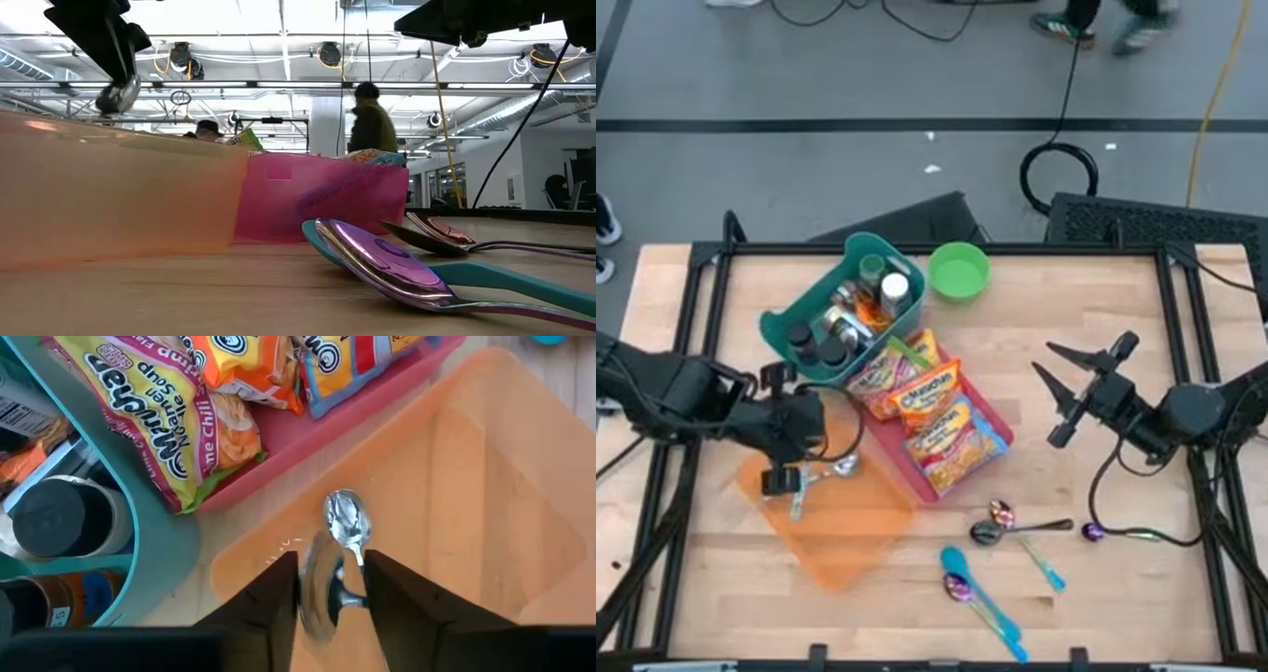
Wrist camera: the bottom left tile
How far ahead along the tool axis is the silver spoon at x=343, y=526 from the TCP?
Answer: around 4.9 inches
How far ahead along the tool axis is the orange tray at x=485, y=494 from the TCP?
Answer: around 5.4 inches
